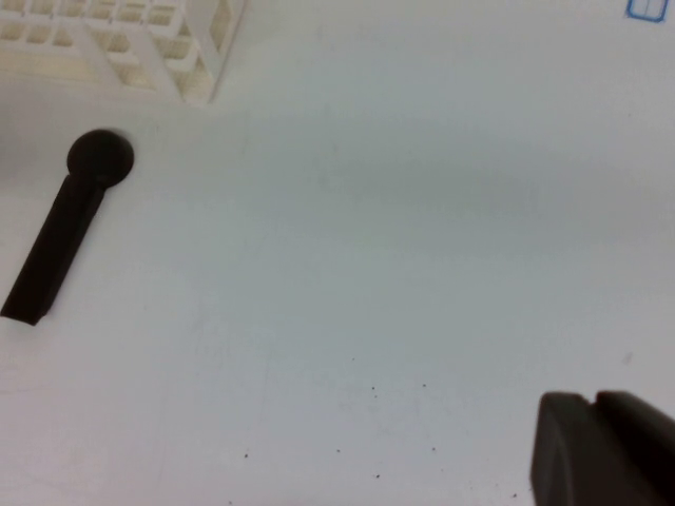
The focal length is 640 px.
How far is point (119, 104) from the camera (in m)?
0.465
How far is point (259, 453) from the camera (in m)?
0.376
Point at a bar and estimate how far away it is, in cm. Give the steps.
Pixel: (69, 227)
Opposite edges: (19, 320), (114, 132)
Size in the image = √((114 - 19)² + (320 - 132)²) = 211 px
Real size ≈ 14.2 cm
Distance = focal length · real size / size in the image = 640 · 14.2 / 211 = 43.1 cm
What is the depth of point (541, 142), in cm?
43.7
